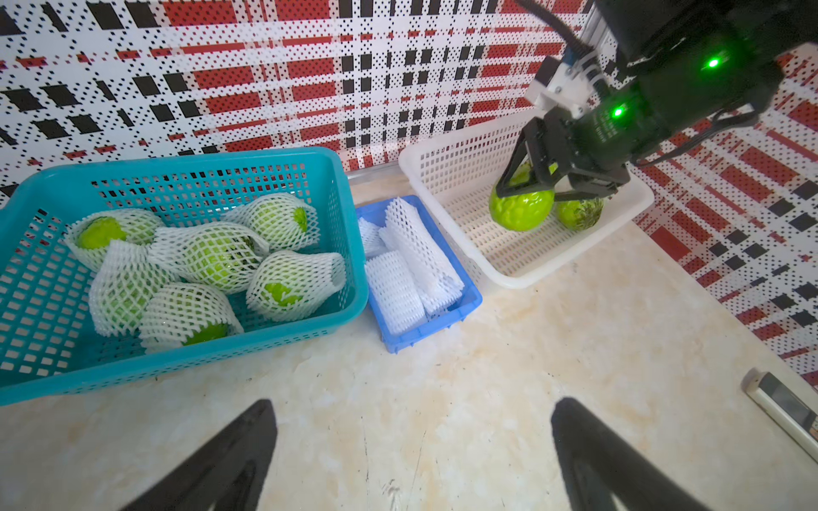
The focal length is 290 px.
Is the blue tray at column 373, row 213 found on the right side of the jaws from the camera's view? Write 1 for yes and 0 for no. 0
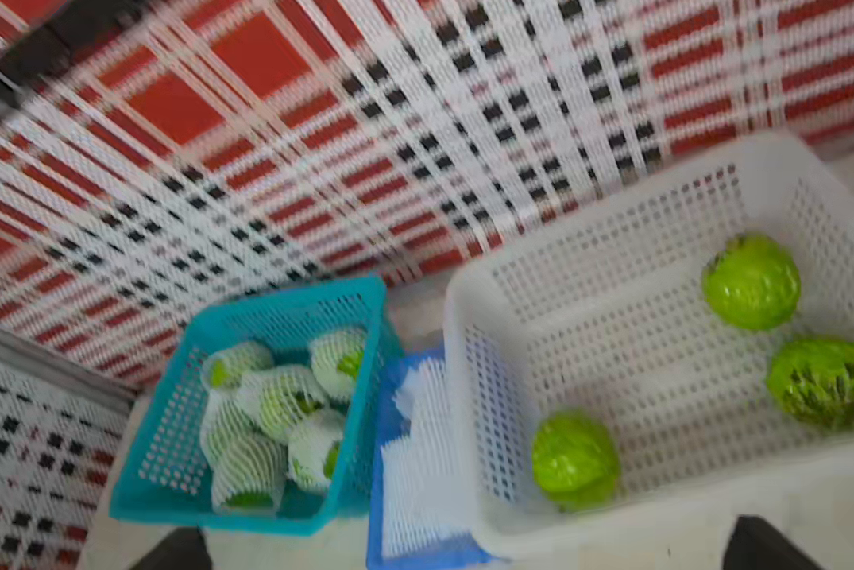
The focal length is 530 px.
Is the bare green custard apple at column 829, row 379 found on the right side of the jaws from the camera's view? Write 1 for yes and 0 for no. 1
